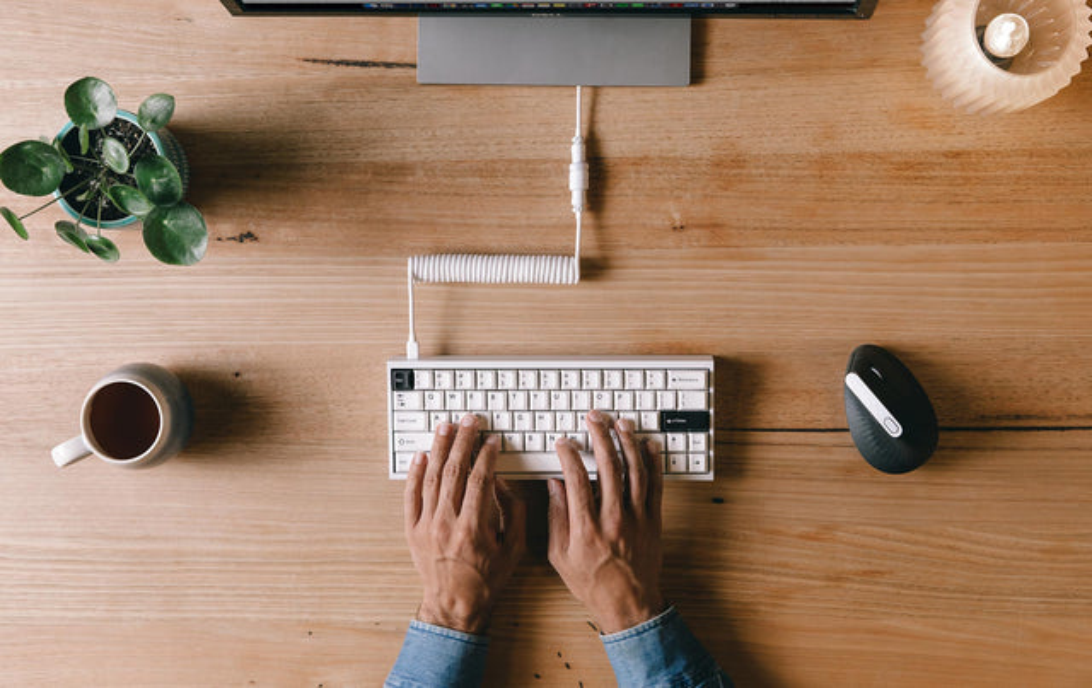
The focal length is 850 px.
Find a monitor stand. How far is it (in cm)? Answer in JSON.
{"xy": [553, 50], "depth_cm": 76.4}
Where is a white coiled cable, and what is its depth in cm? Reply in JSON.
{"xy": [505, 262], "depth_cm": 77.8}
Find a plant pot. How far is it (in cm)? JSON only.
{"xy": [128, 139], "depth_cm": 74.3}
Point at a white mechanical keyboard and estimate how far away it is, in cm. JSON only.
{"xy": [555, 407], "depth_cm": 78.2}
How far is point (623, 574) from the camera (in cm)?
79.0
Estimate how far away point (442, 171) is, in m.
0.795
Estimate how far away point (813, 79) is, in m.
0.782
